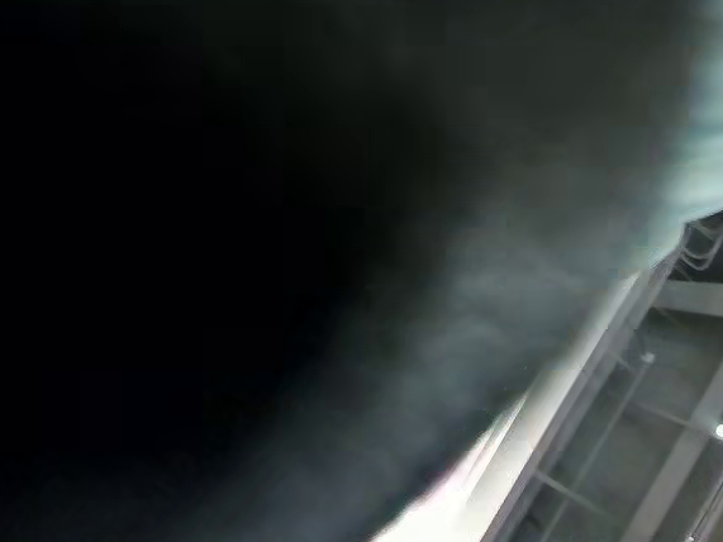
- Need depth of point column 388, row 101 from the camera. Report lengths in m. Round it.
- ~0.08 metres.
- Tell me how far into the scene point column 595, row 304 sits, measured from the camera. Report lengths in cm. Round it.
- ~7 centimetres.
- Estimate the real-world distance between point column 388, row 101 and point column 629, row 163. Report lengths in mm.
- ~43 millimetres.
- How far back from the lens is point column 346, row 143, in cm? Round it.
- ~8 centimetres.
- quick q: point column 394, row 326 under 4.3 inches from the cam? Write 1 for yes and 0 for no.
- 1
